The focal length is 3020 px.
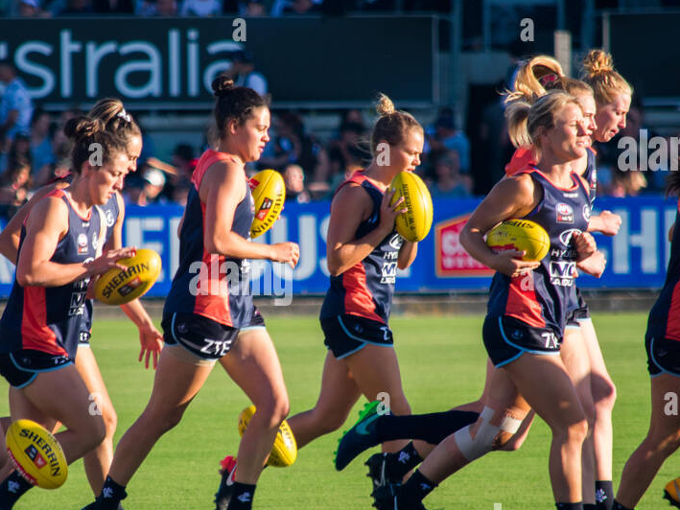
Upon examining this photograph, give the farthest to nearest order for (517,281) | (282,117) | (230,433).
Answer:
(282,117)
(230,433)
(517,281)

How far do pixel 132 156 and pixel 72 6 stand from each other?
32.6 metres

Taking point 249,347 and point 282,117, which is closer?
point 249,347

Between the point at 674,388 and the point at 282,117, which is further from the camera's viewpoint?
the point at 282,117

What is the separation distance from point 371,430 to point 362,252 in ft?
2.98

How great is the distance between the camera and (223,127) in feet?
47.8

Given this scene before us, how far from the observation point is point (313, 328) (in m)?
38.5

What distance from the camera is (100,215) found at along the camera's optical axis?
14736 mm

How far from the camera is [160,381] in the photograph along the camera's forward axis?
14.4 meters

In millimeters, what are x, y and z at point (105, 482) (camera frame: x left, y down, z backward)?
(1133, 1103, -14558)

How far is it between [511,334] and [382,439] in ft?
6.60

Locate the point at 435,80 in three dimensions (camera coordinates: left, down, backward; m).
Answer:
(-1.45, -2.64, -45.68)

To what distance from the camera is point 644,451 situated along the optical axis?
47.1ft

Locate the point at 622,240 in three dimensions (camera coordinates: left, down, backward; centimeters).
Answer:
(-379, -20, -4054)

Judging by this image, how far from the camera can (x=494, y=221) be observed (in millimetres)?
13662

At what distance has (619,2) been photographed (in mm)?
48373

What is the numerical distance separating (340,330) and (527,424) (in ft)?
3.65

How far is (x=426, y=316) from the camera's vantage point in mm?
40833

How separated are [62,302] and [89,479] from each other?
1.43 m

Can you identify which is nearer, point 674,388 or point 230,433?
point 674,388

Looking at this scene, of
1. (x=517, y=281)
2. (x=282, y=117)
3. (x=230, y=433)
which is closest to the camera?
(x=517, y=281)

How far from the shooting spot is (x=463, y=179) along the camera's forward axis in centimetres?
4259

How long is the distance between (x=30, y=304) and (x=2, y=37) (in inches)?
1234
